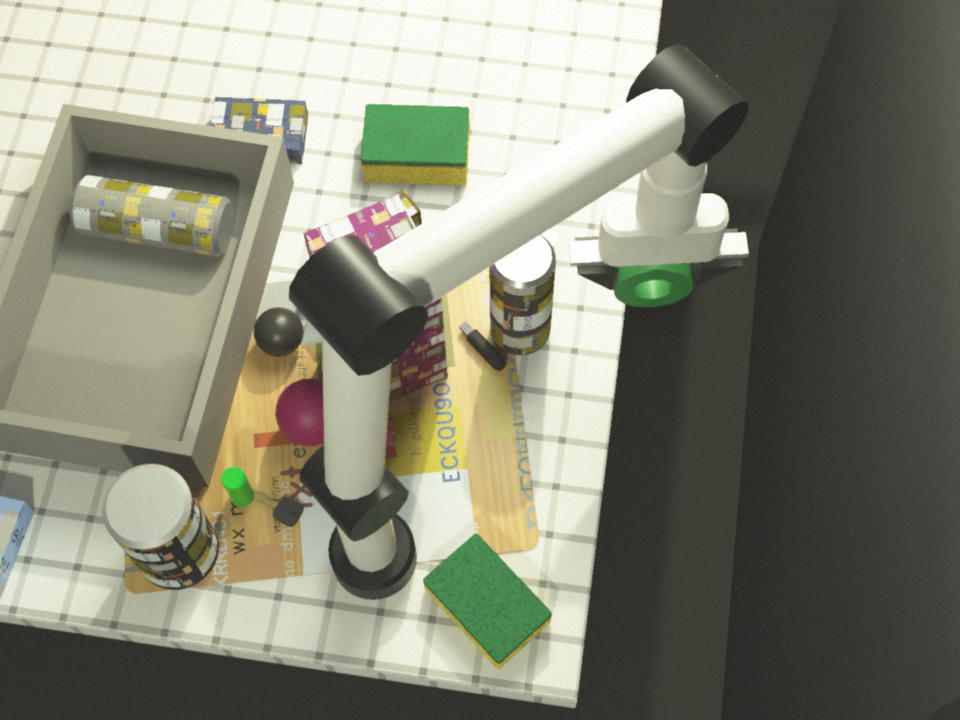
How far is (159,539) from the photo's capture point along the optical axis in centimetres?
102.9

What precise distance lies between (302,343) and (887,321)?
503 millimetres

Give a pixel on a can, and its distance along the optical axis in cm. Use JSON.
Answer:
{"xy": [523, 297], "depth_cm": 111.5}

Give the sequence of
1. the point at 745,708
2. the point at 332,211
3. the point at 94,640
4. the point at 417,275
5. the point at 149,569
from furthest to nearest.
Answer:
1. the point at 94,640
2. the point at 745,708
3. the point at 332,211
4. the point at 149,569
5. the point at 417,275

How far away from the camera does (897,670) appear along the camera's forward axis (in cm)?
101.3

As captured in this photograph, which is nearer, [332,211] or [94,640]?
[332,211]

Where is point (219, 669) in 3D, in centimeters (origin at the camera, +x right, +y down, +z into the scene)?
(-36.6, 43.5, 198.0)

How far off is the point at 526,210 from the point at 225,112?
57.5 centimetres

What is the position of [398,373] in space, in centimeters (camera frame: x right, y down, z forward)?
(-6.7, 1.1, 116.0)

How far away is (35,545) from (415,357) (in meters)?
0.348

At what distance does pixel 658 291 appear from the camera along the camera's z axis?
3.667 feet

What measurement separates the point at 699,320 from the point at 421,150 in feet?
3.351

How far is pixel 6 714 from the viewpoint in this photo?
6.423ft

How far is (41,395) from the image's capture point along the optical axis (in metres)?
1.206

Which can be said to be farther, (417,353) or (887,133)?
(887,133)

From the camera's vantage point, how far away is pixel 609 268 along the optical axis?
1060mm

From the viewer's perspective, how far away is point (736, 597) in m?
1.950

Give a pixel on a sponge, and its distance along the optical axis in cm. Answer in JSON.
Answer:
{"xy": [487, 600], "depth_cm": 110.4}

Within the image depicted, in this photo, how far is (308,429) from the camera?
3.754 ft
